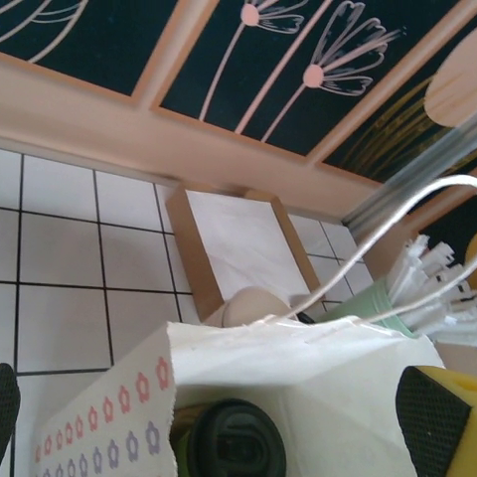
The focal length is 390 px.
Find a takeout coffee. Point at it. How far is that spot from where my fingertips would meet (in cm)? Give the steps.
Where the fingertips would meet: pixel (207, 383), depth ≈ 9.4 cm
Takeout coffee: pixel (236, 444), depth ≈ 32.0 cm
Ahead = object depth − fingertip depth = 32.0 − 9.4 = 22.6 cm
Right of the fingertips ≈ 2.7 cm
Down from the fingertips ≈ 13.3 cm
Total distance = √(ahead² + right² + down²) = √(22.6² + 2.7² + 13.3²) = 26.4 cm
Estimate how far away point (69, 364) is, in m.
0.410
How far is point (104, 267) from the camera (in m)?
0.500
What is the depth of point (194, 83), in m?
0.548
